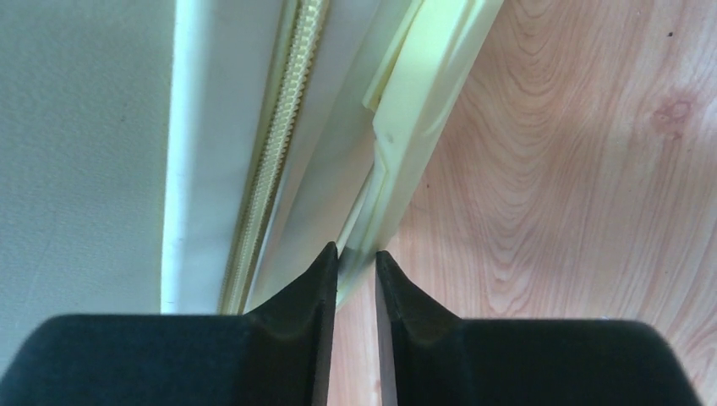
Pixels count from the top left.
> Let me know the depth of the point at column 695, row 160. I need it in centimetres. Reply in plain English.
About 12.8 cm.
> Let me know the depth of the point at column 517, row 384. I need it in centimetres. Reply in plain English.
About 3.1 cm.
> Let me know the depth of the point at column 674, row 222. I need it in centimetres. Reply in plain English.
About 13.9 cm.
